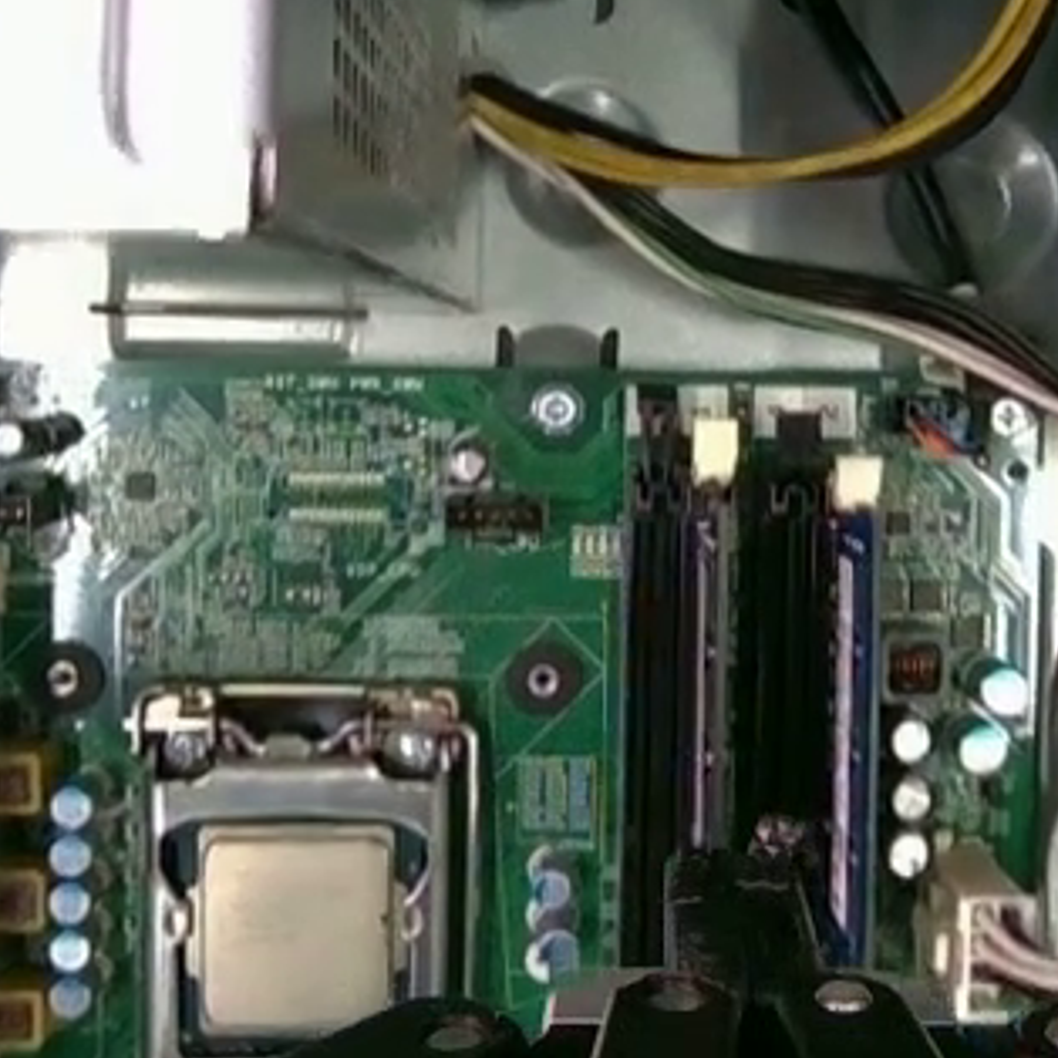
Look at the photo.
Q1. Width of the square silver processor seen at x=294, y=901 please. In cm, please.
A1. 3.1

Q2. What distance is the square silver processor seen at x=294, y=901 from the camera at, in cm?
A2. 20.6

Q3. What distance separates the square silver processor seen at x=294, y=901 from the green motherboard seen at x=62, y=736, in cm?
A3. 4.5

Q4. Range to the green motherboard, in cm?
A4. 20.9

